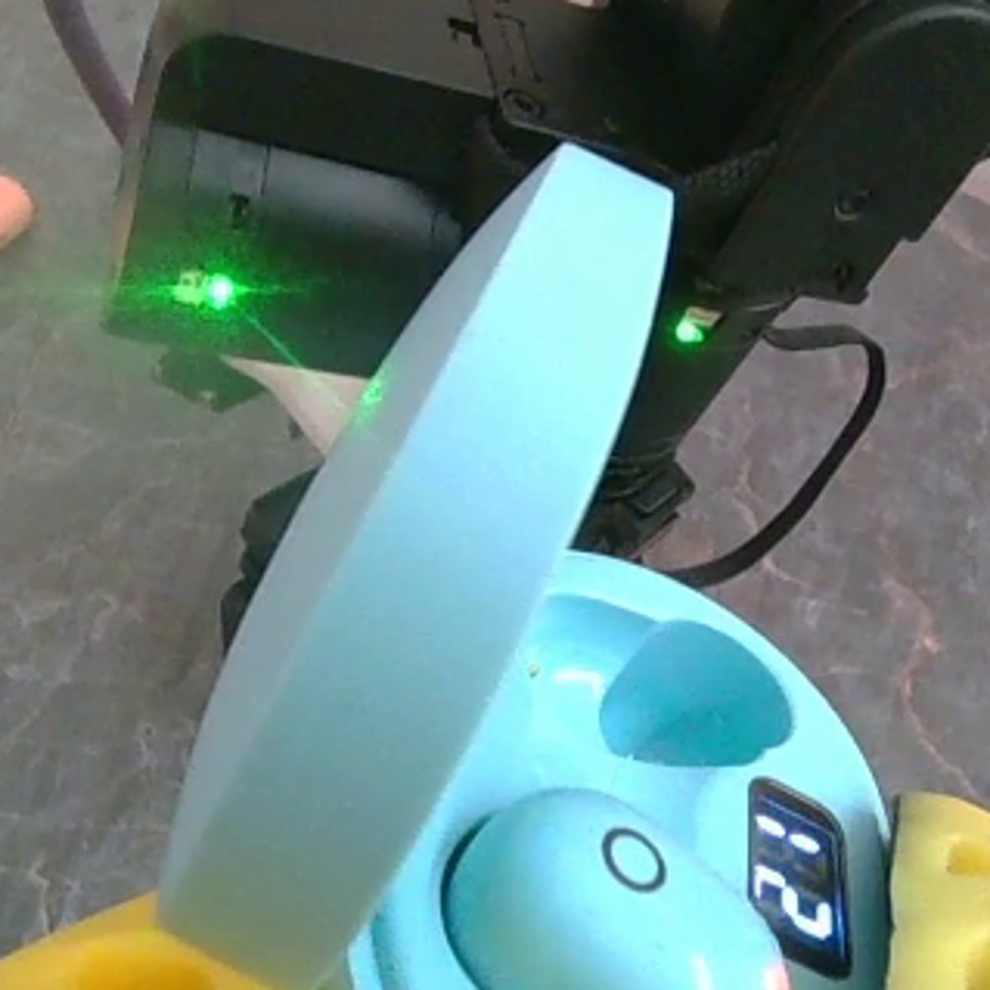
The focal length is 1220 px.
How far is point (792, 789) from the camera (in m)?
0.093
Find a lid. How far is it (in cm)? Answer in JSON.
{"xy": [436, 519], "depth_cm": 6.4}
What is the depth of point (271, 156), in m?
0.189
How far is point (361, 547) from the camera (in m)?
0.063
